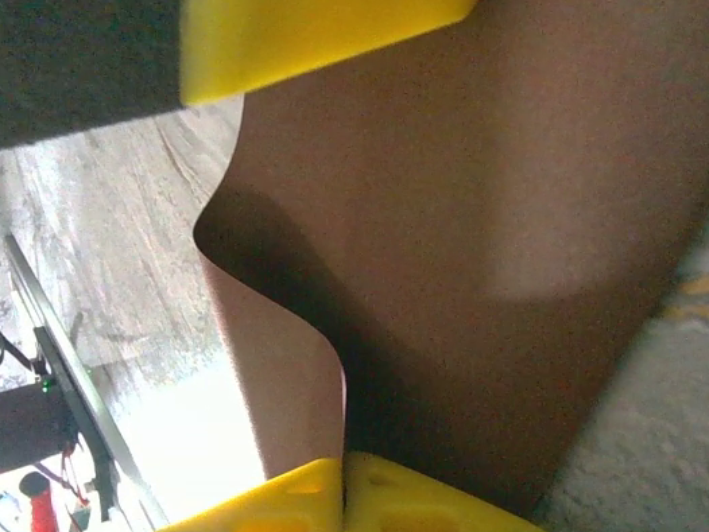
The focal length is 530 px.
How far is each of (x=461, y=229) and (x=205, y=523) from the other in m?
0.053

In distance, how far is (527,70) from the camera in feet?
0.212

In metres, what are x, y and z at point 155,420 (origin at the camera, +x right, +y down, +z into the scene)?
(-0.089, 0.069, 0.230)

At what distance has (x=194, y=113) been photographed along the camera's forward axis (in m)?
0.142

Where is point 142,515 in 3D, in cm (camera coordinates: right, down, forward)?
(-12.1, 14.2, 29.0)

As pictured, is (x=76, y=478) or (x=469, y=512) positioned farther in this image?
(x=76, y=478)

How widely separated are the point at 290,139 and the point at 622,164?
64mm

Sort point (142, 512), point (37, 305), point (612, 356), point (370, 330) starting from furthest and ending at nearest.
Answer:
point (37, 305) → point (142, 512) → point (370, 330) → point (612, 356)

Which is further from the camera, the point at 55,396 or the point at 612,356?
the point at 55,396

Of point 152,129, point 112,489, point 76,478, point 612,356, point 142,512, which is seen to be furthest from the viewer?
point 76,478

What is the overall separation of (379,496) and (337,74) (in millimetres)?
68

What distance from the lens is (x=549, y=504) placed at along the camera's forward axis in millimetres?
74

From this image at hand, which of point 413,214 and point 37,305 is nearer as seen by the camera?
point 413,214

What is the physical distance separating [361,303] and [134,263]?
0.147 m

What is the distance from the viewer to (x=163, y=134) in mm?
162

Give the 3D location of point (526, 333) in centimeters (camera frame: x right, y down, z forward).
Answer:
(2.3, 0.9, 7.1)

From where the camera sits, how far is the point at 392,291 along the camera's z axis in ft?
0.294

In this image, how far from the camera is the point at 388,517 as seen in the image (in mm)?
70

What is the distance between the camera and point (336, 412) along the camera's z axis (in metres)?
0.092

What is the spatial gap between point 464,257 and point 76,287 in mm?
309

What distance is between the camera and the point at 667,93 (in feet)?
0.178

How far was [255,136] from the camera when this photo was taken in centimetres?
11.4
